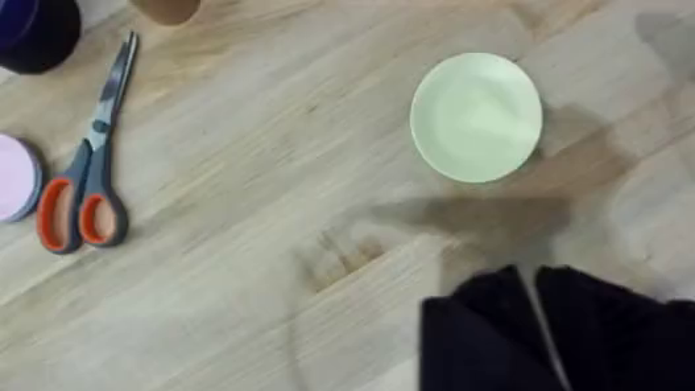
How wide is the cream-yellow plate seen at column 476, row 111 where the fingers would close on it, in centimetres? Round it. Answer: 11 centimetres
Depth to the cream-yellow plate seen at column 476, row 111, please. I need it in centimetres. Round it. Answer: 42 centimetres
